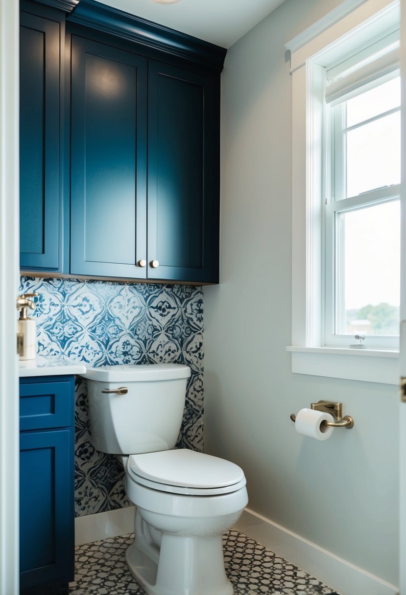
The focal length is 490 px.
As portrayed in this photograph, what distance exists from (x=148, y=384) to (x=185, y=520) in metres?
0.61

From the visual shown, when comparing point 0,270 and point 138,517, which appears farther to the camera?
point 138,517

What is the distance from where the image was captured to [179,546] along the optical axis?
168 cm

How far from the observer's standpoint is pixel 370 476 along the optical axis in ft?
5.31

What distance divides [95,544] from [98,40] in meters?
2.22

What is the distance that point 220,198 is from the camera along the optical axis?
2496 mm

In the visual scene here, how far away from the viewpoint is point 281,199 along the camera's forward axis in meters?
2.04

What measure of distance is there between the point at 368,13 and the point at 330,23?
7.2 inches

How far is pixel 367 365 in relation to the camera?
162 cm

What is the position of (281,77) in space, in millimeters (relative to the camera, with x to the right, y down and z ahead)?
(334, -937, 2068)

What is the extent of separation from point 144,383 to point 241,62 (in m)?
1.58

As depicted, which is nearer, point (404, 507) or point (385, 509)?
point (404, 507)

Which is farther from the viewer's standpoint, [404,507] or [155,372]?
[155,372]

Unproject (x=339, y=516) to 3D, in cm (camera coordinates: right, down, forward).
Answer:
(49, 79, 174)

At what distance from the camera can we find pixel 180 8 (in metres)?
2.08

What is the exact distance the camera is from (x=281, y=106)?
2061mm

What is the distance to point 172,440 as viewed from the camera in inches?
85.4

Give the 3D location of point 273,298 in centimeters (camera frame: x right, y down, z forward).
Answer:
(30, 1, 210)

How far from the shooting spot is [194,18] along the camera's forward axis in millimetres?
2160

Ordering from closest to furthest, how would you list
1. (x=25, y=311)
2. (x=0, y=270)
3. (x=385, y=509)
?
(x=0, y=270) < (x=385, y=509) < (x=25, y=311)

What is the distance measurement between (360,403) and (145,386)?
2.86 ft

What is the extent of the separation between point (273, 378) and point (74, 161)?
1.25 metres

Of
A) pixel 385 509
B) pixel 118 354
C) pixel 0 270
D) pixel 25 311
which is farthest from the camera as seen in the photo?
pixel 118 354
